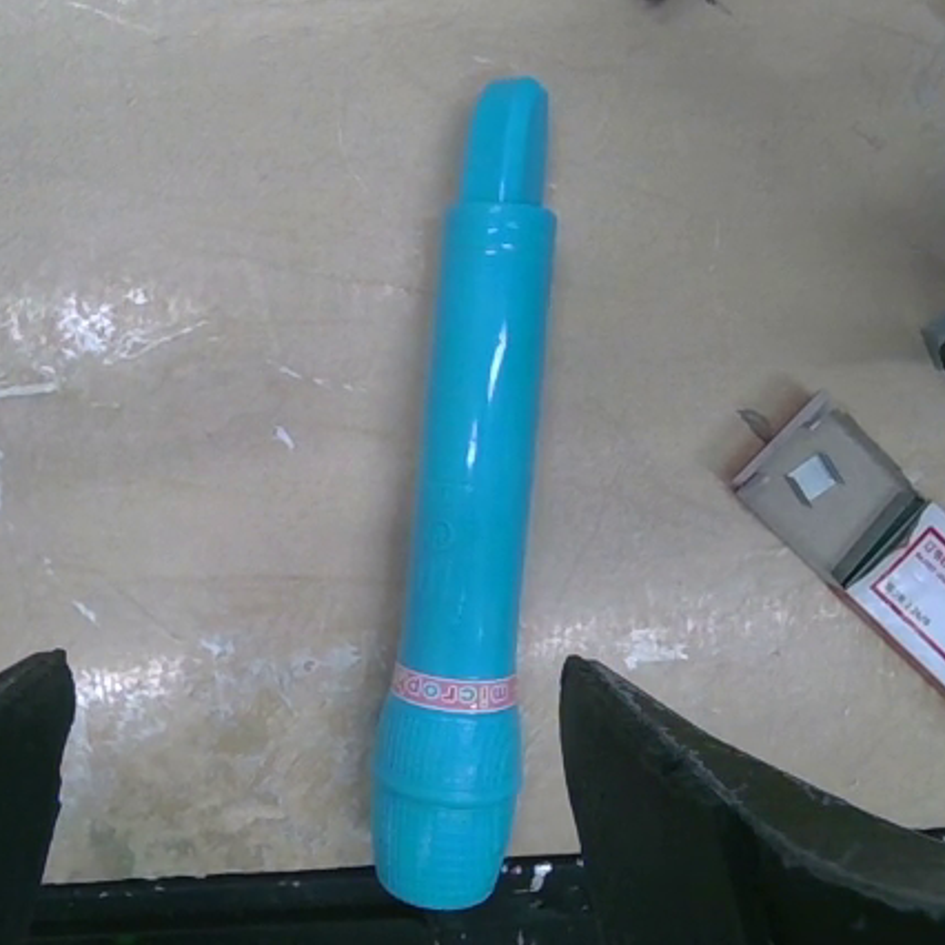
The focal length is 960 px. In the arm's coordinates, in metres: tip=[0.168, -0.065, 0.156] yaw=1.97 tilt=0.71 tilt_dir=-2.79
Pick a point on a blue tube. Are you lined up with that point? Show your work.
Blue tube: pixel (446, 755)
Spot straight below the gripper: (318, 533)
Error right in the image ≈ 0.036 m
Error up in the image ≈ -0.056 m
Image right, in the arm's axes = (cos(yaw), sin(yaw)) = (cos(1.97), sin(1.97)) = (-0.389, 0.921)
Image up, in the arm's axes = (-sin(yaw), cos(yaw)) = (-0.921, -0.389)
Move = error right * image right + error up * image up = 0.036 * (-0.389, 0.921) + (-0.056) * (-0.921, -0.389) = (0.038, 0.055) m
Target = tip + move = (0.168, -0.065) + (0.038, 0.055) = (0.206, -0.010) m
Distance to move = sqrt(0.038^2 + 0.055^2) = 0.067 m
Lined up (within 0.02 m)? 0.067 >= 0.02, so no
